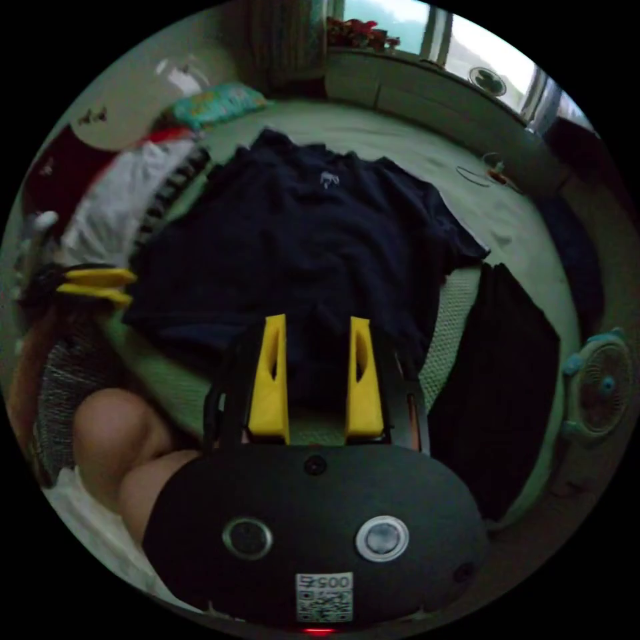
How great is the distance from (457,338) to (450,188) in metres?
0.477

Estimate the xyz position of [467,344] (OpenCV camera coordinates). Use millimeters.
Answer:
(216, 29, 227)

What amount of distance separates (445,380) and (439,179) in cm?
57.2

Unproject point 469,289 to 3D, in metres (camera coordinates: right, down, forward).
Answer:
(0.258, -0.063, 0.265)

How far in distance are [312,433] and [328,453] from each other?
17.8 cm

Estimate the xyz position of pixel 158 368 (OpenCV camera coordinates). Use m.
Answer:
(-0.251, 0.066, 0.217)

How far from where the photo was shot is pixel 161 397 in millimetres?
208

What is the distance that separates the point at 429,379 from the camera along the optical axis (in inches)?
8.84

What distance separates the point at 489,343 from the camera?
0.677 feet

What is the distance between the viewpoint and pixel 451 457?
159 millimetres

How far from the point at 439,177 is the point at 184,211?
2.312 ft

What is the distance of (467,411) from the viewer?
0.179 metres

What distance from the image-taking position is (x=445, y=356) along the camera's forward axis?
0.234 metres

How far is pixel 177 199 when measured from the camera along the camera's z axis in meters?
0.317

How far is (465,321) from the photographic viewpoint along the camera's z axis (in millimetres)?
248

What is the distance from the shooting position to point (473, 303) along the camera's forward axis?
10.09 inches

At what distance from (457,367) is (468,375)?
22 mm
